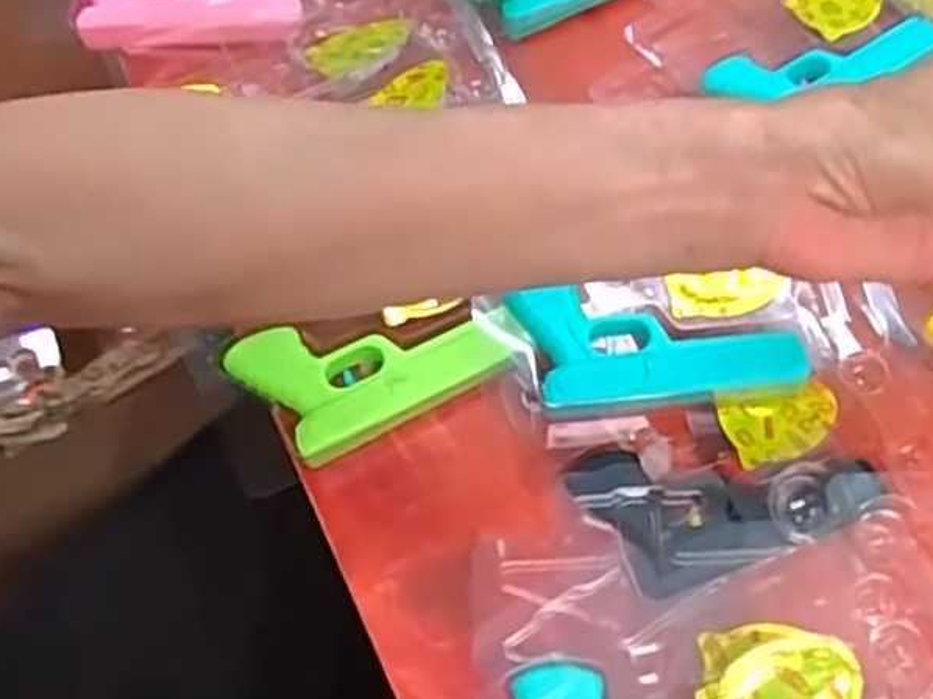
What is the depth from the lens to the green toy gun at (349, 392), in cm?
40.4
